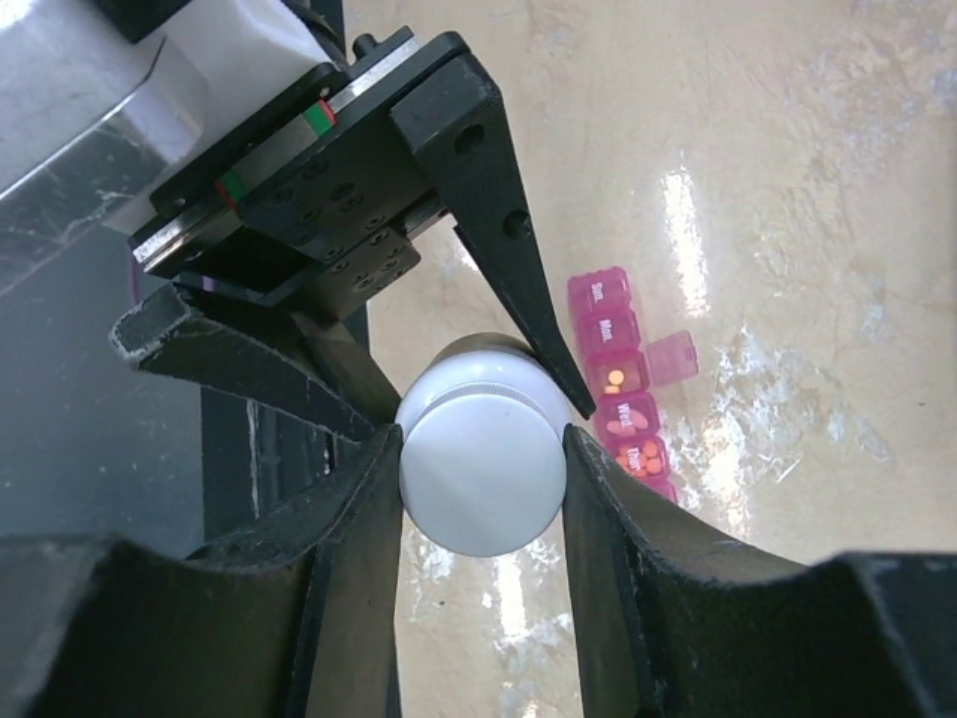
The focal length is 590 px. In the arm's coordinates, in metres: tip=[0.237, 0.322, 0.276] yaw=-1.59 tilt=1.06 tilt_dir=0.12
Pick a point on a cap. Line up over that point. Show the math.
Cap: at (482, 471)
Spot straight below the gripper: (484, 438)
Gap right in the image ≈ 0.003 m
Gap up in the image ≈ -0.008 m
Image right, in the arm's axes = (cos(yaw), sin(yaw)) = (cos(-1.59), sin(-1.59)) = (-0.019, -1.000)
Image up, in the arm's axes = (-sin(yaw), cos(yaw)) = (1.000, -0.019)
Move = gap right × image right + gap up × image up = 0.003 × (-0.019, -1.000) + (-0.008) × (1.000, -0.019) = (-0.008, -0.003) m
Target = tip + move = (0.237, 0.322) + (-0.008, -0.003) = (0.229, 0.319) m
Length of the move = √((-0.008)² + (-0.003)²) = 0.009 m
Lined up before moving (within 0.02 m)? 0.009 < 0.02, so yes
